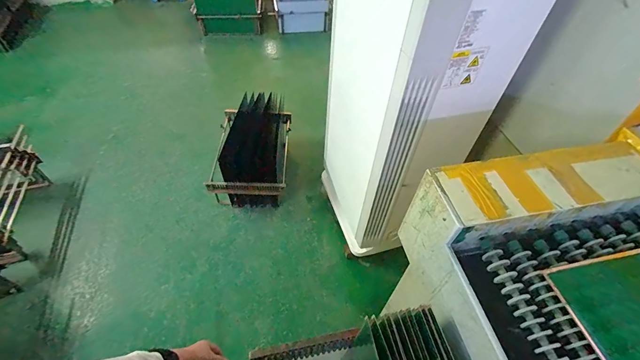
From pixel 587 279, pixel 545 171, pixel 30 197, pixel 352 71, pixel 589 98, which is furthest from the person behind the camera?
pixel 30 197

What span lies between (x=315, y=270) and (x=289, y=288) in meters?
0.16

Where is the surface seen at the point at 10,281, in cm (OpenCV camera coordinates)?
(-148.8, 48.9, 151.1)

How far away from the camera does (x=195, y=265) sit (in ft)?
5.44

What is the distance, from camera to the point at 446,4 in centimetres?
70.1

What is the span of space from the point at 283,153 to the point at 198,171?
0.64 metres

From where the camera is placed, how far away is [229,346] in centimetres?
141.3

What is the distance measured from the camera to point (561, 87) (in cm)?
95.7

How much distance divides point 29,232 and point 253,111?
4.500ft

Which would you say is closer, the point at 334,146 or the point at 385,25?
the point at 385,25

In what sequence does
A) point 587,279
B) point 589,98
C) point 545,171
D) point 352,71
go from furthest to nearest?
1. point 352,71
2. point 589,98
3. point 545,171
4. point 587,279

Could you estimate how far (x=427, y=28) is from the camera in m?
0.74

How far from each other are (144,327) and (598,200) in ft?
5.64

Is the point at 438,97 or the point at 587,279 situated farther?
the point at 438,97

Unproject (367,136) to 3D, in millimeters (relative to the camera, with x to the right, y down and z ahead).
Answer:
(256, -235, 1702)

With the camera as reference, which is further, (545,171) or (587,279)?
(545,171)

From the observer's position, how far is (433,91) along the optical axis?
0.87m

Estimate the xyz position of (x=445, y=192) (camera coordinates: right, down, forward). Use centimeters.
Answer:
(24.4, 2.4, 61.0)

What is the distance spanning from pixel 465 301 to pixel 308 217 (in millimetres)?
1296

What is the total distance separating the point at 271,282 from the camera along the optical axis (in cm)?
160.7

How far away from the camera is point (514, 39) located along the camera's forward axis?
0.81 meters

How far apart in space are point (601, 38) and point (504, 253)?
690 mm

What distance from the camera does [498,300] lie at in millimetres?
581
